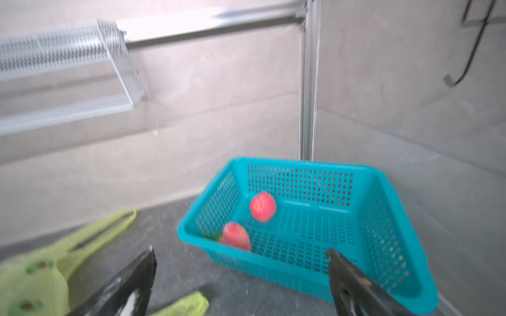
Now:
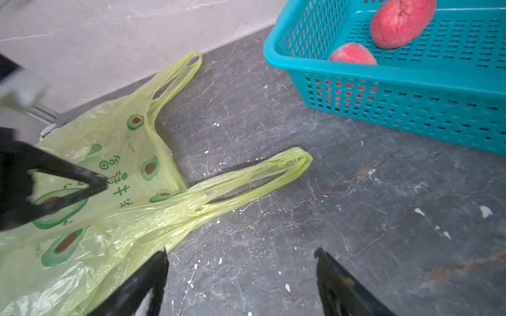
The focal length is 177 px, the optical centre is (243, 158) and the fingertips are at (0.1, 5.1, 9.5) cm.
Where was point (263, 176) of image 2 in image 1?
out of view
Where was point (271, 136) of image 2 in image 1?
[183, 289]
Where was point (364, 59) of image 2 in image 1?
[239, 236]
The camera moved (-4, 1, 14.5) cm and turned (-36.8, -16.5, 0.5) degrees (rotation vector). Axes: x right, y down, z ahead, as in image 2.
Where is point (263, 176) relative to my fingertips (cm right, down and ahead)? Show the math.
In image 1: out of view, so can't triangulate
Depth by eye ≈ 24.1 cm
Right of the camera ≈ 2.6 cm
Down from the camera ≈ 2.3 cm
From the fingertips = (right, down, depth) − fingertips = (2.6, 2.3, 24.1) − (0.1, 5.1, 9.5) = (2.5, -2.8, 14.6) cm
If I closed now, would that point be between the fingertips? no
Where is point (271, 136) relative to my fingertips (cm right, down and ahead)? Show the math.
In image 1: (183, 289)
Lens distortion: small
Without the rotation = (183, 289) rotated by (36.8, 16.5, -0.5) degrees = (244, 155)
Parallax in x = 244 − 271 = -27 px
Pixels from centre = 244 − 243 = 1 px
Depth = (focal length × move right − pixels from centre × move ahead) ÷ parallax = (177 × (-4) − 1 × 14.5) ÷ (-27) = (-708 − 14.5) ÷ (-27) = -722.5 ÷ (-27) = 26.8 cm
Right of the camera ≈ 4.1 cm
Down from the camera ≈ -3.0 cm
From the fingertips = (right, down, depth) − fingertips = (4.1, -3.0, 26.8) − (0.1, 5.1, 9.5) = (4.0, -8.1, 17.3) cm
If I closed now, would that point be between the fingertips? no
